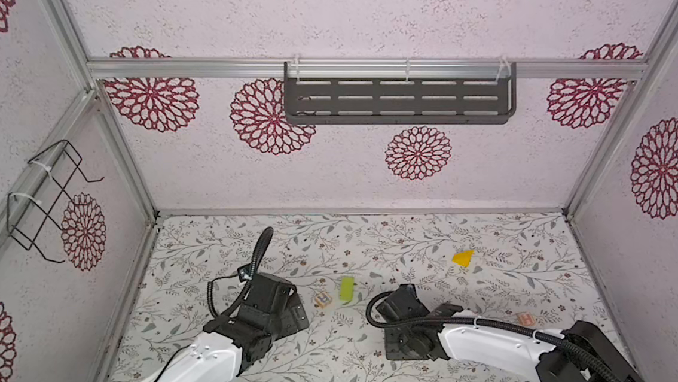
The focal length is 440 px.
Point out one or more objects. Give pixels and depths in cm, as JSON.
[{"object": "yellow triangle wood block", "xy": [465, 258], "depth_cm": 112.1}]
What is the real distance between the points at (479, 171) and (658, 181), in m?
0.397
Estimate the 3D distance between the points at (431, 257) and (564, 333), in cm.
61.8
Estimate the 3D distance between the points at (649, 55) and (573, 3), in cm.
21.6
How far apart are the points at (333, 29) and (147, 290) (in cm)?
73.4
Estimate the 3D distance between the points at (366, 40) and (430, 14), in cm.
13.5
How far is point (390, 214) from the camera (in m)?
1.254
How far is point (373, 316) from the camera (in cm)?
80.4
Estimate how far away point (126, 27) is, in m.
0.898
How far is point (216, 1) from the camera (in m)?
0.860
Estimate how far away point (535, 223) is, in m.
1.218
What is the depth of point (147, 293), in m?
1.084
